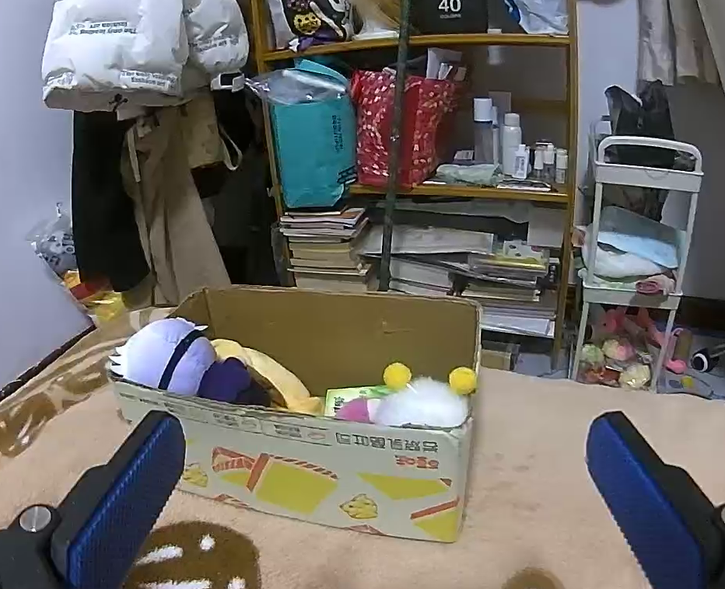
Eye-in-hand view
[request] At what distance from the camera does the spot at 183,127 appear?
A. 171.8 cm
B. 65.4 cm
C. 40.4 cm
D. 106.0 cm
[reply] D
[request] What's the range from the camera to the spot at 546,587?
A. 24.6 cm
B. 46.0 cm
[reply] A
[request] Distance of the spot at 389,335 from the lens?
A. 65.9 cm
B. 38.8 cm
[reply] B
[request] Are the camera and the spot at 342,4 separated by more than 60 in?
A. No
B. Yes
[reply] A
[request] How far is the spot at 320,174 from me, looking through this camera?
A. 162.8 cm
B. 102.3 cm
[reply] B
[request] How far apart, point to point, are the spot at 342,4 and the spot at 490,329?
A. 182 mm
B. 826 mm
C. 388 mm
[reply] B
